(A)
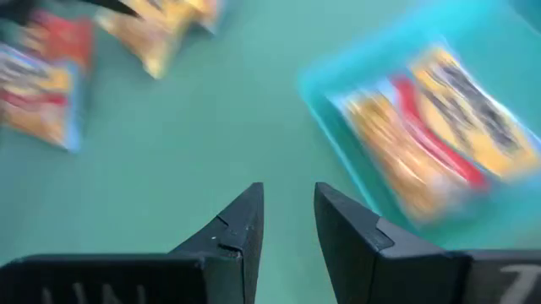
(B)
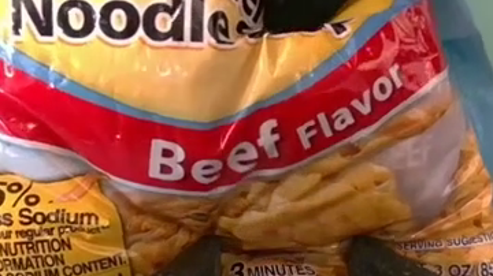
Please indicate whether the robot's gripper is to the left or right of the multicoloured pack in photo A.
Left.

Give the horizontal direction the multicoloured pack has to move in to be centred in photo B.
Right.

